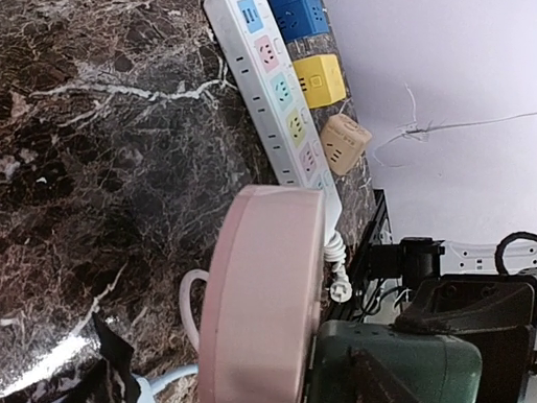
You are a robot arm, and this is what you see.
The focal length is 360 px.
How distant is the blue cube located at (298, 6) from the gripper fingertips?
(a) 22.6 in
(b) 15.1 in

(b)

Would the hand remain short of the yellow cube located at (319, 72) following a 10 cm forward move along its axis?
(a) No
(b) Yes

(b)

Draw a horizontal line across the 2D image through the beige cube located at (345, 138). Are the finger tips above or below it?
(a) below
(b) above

(a)

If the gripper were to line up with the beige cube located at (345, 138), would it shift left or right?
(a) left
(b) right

(b)

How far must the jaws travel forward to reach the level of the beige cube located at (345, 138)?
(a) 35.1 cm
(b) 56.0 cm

(a)

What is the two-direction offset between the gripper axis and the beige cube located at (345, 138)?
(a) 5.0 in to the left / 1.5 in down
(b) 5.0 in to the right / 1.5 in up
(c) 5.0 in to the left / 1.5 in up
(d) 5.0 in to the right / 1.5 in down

(d)

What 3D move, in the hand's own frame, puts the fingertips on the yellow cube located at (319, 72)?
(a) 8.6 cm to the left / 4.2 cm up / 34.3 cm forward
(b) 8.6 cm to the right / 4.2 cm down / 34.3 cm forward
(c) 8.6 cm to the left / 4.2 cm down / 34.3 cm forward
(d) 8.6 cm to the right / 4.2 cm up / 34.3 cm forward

(d)

